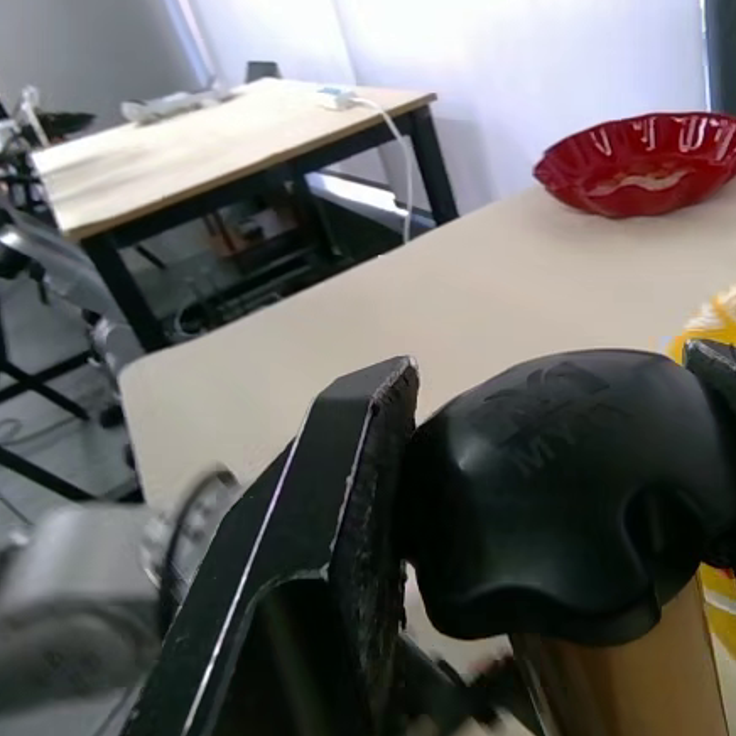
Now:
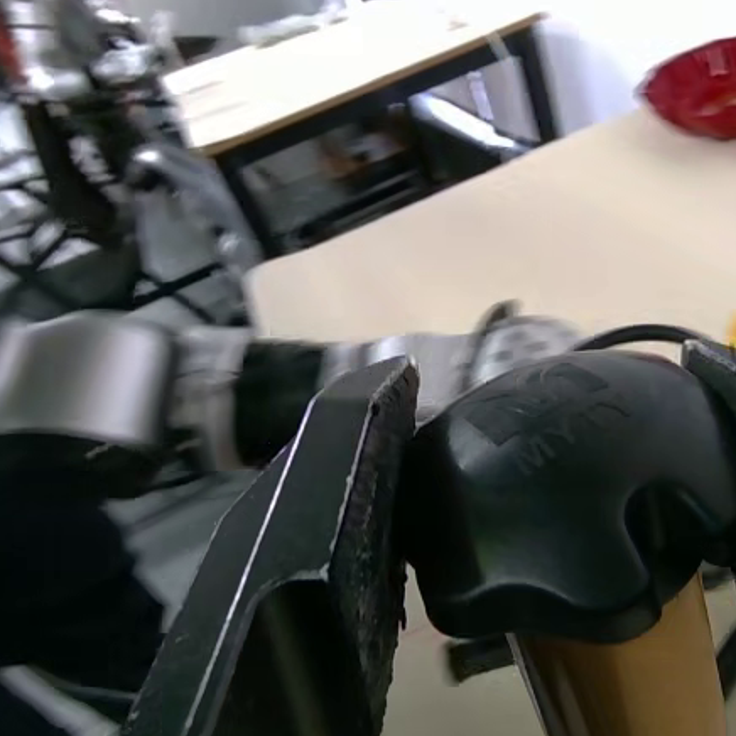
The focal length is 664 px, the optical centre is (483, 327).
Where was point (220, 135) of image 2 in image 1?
[96, 215]
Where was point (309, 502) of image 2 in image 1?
on the gripper
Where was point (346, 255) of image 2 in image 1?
[239, 343]
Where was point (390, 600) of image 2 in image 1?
on the gripper
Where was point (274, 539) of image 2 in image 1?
on the gripper
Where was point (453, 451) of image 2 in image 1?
on the gripper
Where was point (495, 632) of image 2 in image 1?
on the gripper
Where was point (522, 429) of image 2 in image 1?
on the gripper
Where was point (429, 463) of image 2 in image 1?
on the gripper
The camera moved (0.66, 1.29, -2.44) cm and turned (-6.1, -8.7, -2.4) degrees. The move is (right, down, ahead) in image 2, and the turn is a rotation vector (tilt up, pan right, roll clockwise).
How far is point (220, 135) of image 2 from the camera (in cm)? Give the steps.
In image 1: (96, 215)
Lens distortion: small
With the camera's turn undone = (96, 215) rotated by (6.1, 8.7, 2.4) degrees = (220, 138)
Shift in y = 138 - 135 = 3 px, too small to triangulate
Estimated depth ~ 125.4 cm
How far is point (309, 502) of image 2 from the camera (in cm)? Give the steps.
In image 1: it moves with the camera, so can't triangulate
Estimated depth ~ 6.3 cm
